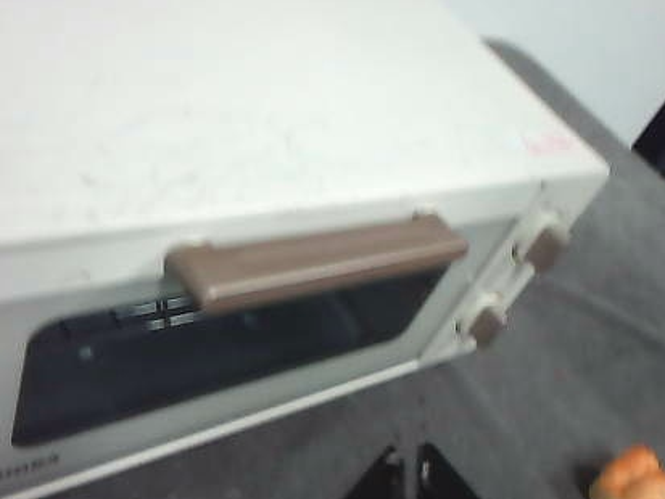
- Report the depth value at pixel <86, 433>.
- 340 millimetres
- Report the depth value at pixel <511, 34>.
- 1123 millimetres
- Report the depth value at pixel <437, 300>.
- 446 millimetres
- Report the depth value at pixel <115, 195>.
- 261 millimetres
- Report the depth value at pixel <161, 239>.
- 266 millimetres
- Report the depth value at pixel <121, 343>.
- 304 millimetres
